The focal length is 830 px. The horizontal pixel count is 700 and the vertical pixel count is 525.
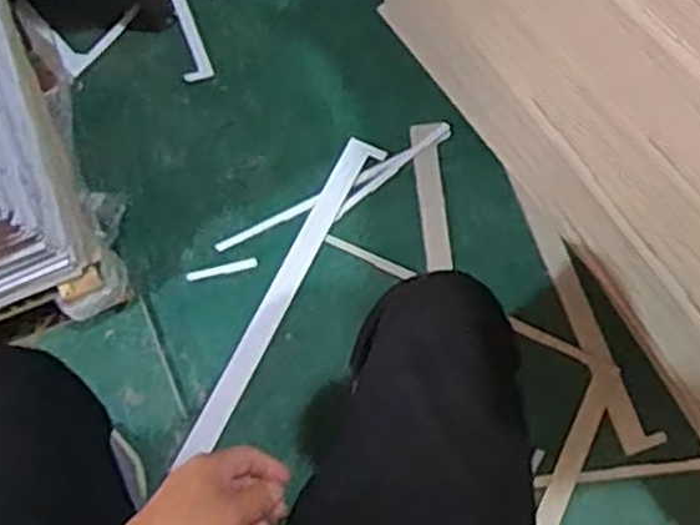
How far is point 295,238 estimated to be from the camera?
44.01 inches

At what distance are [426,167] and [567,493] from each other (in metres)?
0.462

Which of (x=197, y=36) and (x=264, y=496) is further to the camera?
(x=197, y=36)

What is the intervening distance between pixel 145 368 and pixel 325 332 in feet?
0.771

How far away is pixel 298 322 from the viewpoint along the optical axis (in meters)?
1.101

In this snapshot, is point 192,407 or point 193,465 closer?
point 193,465

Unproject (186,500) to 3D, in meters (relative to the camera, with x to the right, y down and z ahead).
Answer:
(-0.105, 0.154, 0.551)

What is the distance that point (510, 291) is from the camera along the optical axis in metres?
1.092

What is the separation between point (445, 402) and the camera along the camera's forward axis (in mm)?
605

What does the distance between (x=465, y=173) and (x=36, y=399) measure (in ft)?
2.150

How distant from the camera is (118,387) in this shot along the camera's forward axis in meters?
1.090

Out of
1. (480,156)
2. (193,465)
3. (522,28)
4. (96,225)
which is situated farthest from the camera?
(480,156)

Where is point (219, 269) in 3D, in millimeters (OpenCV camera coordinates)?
(-173, 10, 1125)

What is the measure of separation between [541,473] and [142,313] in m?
0.547

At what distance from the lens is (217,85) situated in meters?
1.209

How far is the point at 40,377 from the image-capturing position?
2.250 feet

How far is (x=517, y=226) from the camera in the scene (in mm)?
1114

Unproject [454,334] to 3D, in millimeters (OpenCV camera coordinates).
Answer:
(77, 53, 610)

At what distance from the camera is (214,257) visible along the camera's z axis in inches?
44.55

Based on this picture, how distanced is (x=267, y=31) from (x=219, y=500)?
822mm

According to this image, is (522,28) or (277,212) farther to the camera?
(277,212)

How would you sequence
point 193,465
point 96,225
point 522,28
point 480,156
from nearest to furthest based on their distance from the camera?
point 193,465, point 522,28, point 96,225, point 480,156

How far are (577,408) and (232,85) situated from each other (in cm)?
65.8
